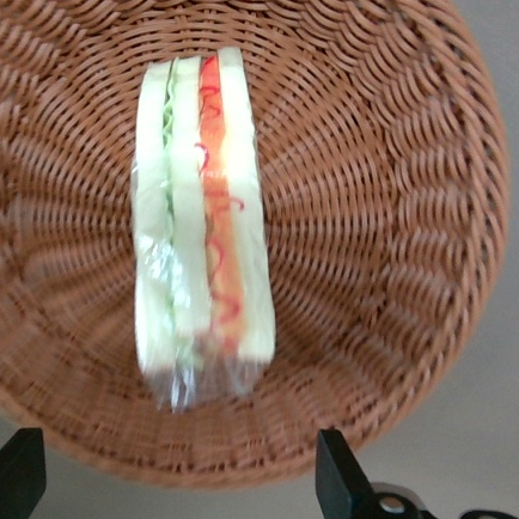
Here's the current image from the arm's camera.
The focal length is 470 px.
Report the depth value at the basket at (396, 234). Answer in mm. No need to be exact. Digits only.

254

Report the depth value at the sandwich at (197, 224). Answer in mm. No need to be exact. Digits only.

181

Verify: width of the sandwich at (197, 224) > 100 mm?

No

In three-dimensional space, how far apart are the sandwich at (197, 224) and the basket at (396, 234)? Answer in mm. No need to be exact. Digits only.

128

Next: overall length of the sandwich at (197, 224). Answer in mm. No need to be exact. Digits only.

150

